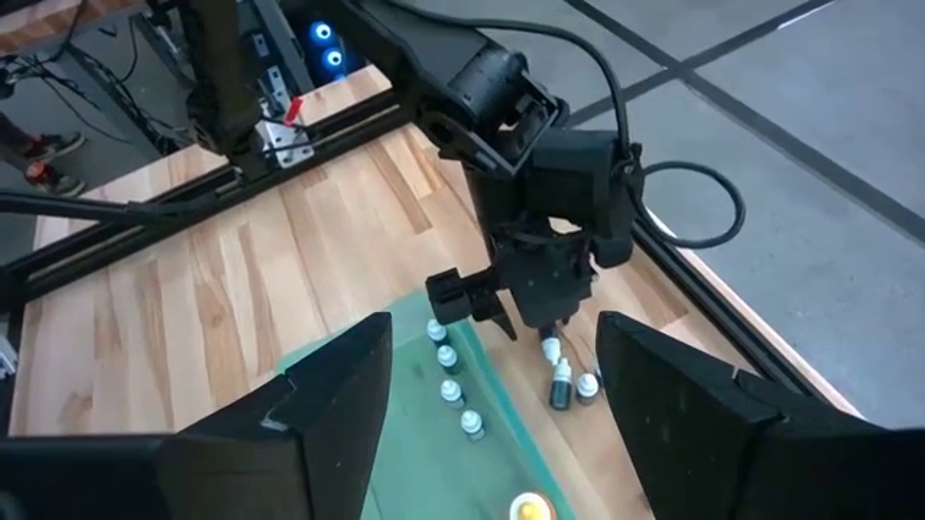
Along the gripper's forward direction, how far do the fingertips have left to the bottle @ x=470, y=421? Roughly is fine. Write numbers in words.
Twenty-four centimetres.
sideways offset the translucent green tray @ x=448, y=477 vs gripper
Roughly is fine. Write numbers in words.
Two centimetres to the left.
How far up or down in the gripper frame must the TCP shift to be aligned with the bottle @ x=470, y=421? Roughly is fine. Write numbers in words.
Twenty-two centimetres down.
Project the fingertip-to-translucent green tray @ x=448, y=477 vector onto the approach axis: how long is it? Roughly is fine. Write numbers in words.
Twenty-three centimetres.
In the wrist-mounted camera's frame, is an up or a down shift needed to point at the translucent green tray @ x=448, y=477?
Down.
